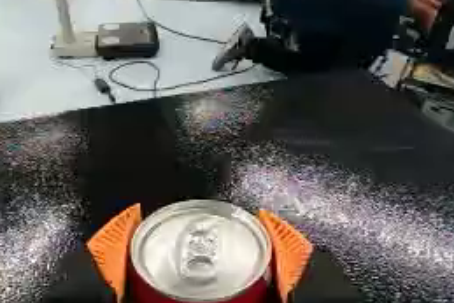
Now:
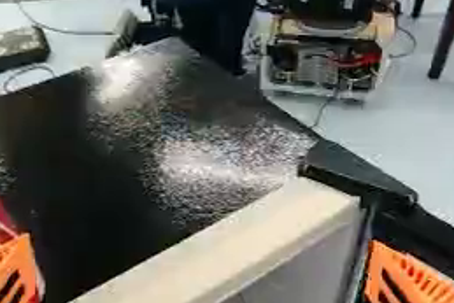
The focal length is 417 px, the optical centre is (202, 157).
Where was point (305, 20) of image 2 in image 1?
[445, 69]
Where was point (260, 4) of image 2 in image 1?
[394, 42]
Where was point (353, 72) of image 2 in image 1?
out of view
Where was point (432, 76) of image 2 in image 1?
out of view
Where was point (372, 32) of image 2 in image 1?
out of view
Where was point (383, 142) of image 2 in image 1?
out of view
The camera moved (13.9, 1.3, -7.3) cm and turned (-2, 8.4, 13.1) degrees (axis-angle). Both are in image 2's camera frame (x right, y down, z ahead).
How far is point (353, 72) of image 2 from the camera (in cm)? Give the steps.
In image 1: out of view, so can't triangulate
Depth: about 171.2 cm
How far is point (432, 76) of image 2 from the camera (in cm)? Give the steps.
In image 1: out of view, so can't triangulate
Depth: about 192.8 cm
